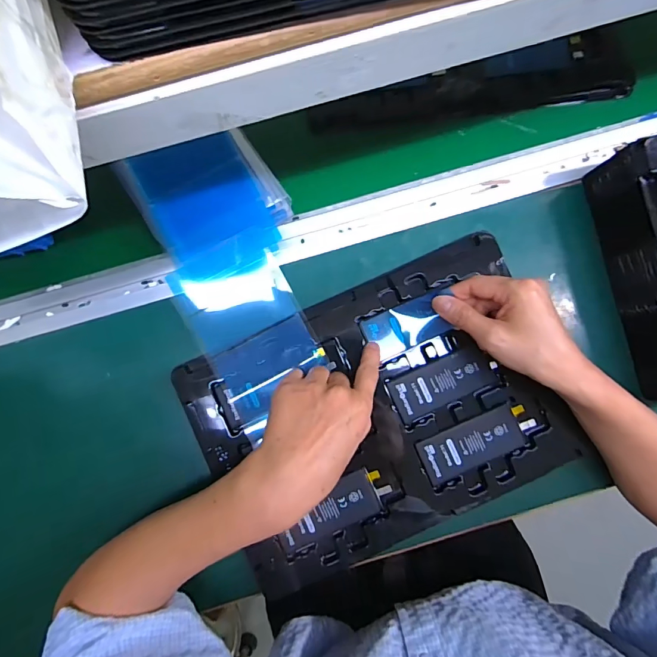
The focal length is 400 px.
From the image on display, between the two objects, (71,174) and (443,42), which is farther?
(443,42)

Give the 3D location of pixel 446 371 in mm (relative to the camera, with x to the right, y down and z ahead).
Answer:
(112, 41, 380)

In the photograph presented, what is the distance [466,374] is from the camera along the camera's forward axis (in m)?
0.38

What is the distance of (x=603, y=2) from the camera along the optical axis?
0.21 meters

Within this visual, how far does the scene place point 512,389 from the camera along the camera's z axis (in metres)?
0.38

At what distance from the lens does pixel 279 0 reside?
0.547 feet

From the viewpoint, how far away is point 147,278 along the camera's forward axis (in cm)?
40.9

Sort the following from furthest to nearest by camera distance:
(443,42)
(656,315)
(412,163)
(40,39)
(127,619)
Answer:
(412,163) → (656,315) → (127,619) → (443,42) → (40,39)

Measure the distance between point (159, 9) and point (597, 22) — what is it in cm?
23.1

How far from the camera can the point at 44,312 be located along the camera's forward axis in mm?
404

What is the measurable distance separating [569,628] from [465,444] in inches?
6.19

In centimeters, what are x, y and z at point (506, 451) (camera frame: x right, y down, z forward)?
(16.6, 11.4, 37.4)

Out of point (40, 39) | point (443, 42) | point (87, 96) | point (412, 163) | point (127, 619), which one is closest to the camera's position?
point (40, 39)

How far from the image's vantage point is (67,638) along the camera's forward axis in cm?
27.8

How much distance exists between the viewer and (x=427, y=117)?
415mm

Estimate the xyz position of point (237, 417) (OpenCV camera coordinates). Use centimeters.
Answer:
(-8.5, 8.3, 37.5)

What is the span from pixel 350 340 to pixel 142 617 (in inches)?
10.65

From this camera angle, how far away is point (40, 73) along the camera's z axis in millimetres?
138

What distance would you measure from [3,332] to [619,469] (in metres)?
0.59

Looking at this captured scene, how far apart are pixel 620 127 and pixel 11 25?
512 millimetres

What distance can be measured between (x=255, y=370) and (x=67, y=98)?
26.4 cm

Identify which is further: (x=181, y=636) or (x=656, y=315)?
(x=656, y=315)

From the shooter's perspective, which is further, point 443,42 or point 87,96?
point 443,42
